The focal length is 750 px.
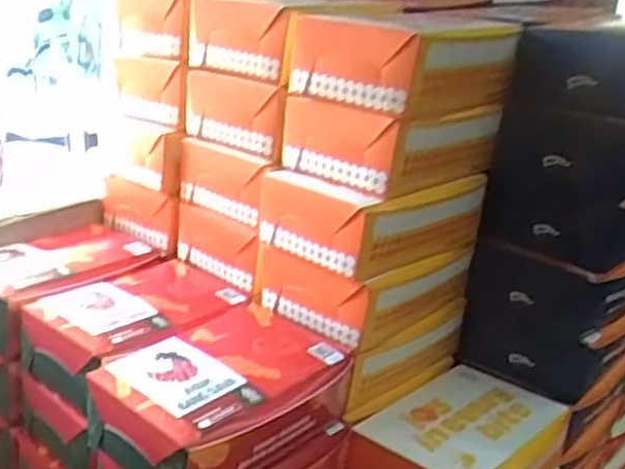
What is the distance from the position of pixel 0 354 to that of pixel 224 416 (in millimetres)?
258

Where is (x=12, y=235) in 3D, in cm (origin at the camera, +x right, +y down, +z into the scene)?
(-30.4, 0.1, 74.0)

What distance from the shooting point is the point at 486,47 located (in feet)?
1.917

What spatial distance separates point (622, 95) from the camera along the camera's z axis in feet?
2.003

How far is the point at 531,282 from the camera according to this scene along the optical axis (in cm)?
68.8

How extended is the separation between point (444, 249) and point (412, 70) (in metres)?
0.183

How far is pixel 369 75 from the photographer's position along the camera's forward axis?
56.3 centimetres

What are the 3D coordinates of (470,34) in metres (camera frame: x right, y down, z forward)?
(0.115, -0.146, 0.563)

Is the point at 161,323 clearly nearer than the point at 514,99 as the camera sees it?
Yes

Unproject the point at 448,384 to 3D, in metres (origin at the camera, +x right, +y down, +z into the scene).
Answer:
(0.125, 0.138, 0.705)

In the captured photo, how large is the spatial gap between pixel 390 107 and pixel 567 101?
172mm

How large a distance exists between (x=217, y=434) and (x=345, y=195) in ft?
0.710

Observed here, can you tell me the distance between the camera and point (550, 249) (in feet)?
2.210

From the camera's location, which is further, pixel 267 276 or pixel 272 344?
pixel 267 276

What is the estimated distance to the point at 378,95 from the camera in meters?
0.562

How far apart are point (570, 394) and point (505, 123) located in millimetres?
249

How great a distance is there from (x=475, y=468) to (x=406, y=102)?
281 millimetres

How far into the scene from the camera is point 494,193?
0.705m

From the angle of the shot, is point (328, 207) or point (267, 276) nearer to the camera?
point (328, 207)

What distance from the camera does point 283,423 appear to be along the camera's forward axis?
1.737 feet

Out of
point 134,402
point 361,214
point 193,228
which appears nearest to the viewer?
point 134,402

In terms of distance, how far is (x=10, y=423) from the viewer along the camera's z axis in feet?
2.172

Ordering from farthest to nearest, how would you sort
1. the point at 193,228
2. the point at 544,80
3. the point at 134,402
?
the point at 193,228
the point at 544,80
the point at 134,402
